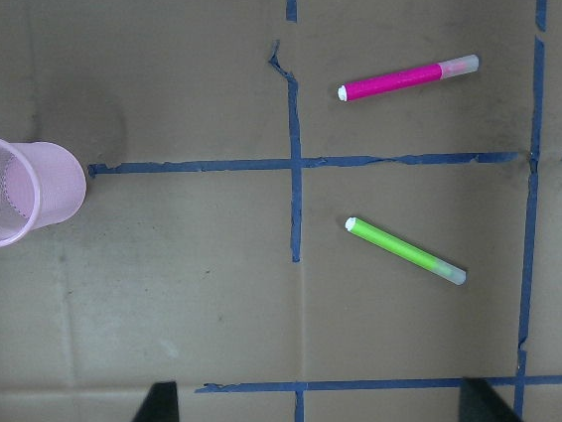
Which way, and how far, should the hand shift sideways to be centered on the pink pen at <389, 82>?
90 millimetres to the right
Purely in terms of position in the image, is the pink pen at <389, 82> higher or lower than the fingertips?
higher
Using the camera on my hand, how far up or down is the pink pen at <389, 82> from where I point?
167 millimetres up
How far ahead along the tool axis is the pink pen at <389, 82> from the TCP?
293 millimetres
